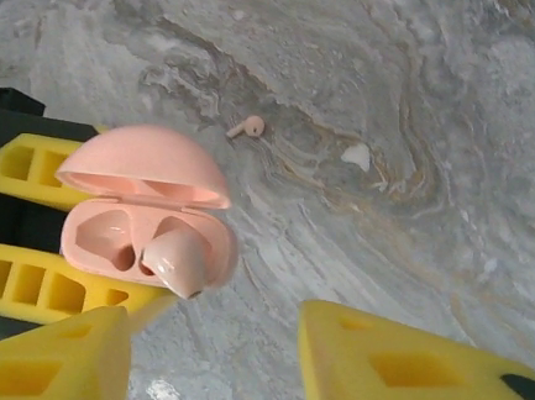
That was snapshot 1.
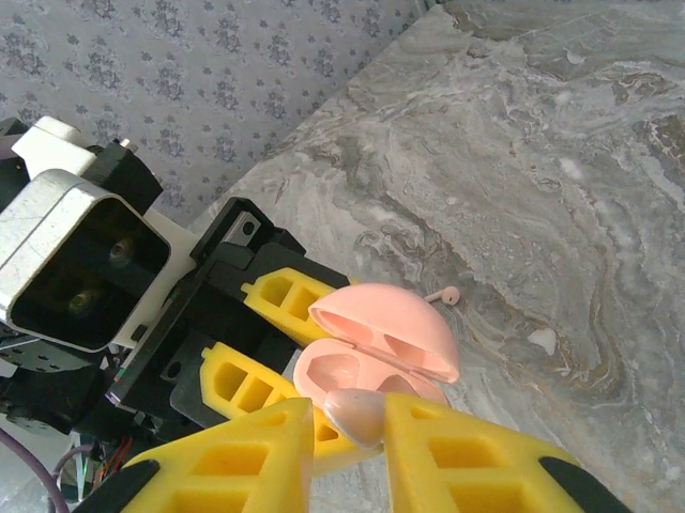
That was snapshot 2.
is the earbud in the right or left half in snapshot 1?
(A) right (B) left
(B)

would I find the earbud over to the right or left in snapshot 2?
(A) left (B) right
(B)

